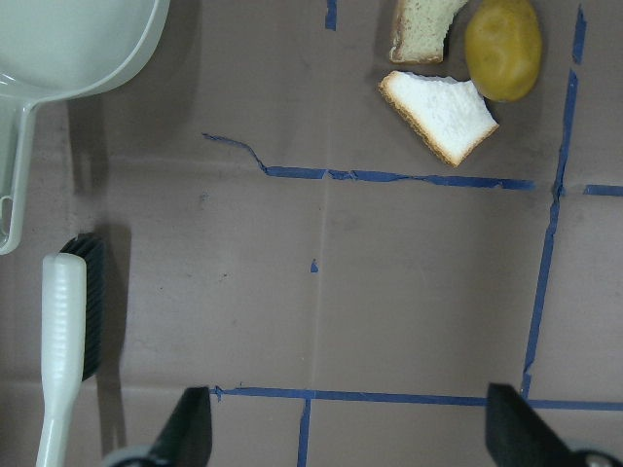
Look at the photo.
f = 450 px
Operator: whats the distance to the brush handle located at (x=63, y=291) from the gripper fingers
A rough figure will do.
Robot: 34 cm
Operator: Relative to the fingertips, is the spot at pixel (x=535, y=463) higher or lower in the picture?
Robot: lower
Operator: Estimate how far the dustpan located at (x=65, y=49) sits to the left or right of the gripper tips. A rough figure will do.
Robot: 25 cm to the left
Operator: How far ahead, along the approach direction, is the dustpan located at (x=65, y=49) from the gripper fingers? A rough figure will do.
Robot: 29 cm
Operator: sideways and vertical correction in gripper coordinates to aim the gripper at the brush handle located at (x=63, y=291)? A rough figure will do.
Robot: 24 cm to the left / 2 cm down
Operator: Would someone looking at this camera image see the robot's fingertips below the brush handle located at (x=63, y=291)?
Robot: yes
